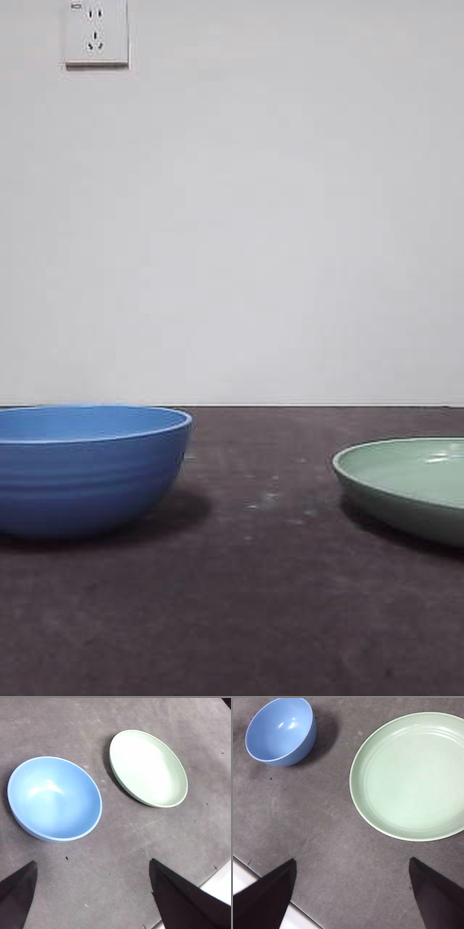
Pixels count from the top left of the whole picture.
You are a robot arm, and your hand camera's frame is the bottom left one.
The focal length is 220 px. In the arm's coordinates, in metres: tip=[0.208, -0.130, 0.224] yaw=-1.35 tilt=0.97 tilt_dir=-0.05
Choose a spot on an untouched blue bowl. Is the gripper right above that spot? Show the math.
Untouched blue bowl: at (55, 798)
Going straight down, the gripper lands at: (38, 916)
Error right in the picture ≈ 0.001 m
Error up in the picture ≈ 0.176 m
Picture right, in the arm's axes = (cos(yaw), sin(yaw)) = (cos(-1.35), sin(-1.35)) = (0.219, -0.976)
Picture up, in the arm's axes = (-sin(yaw), cos(yaw)) = (0.976, 0.219)
Move = error right × picture right + error up × picture up = 0.001 × (0.219, -0.976) + 0.176 × (0.976, 0.219) = (0.172, 0.038) m
New position = tip + move = (0.208, -0.130) + (0.172, 0.038) = (0.380, -0.092) m
Length of the move = √(0.172² + 0.038²) = 0.176 m
Lined up (within 0.02 m)? 0.176 ≥ 0.02, so no
